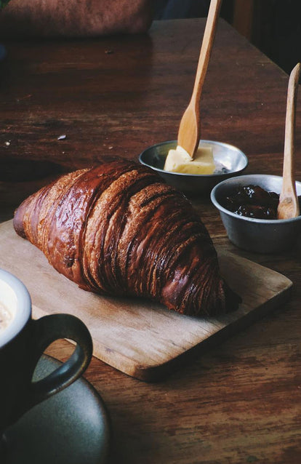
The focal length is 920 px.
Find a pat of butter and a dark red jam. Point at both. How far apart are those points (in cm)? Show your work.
Pat of butter: at (188, 164), depth ≈ 74.4 cm
Dark red jam: at (253, 202), depth ≈ 67.1 cm
Difference across the image ≈ 5.5 cm
Depth difference = 74.4 − 67.1 = 7.3 cm
Total distance = √(difference across the image² + depth difference²) = √(5.5² + 7.3²) = 9.1 cm
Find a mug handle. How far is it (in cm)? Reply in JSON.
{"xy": [68, 367], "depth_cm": 47.0}
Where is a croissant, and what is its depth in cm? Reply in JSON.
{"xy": [127, 237], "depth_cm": 58.9}
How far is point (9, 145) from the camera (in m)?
0.851
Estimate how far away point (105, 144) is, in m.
0.856
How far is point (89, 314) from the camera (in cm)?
59.0
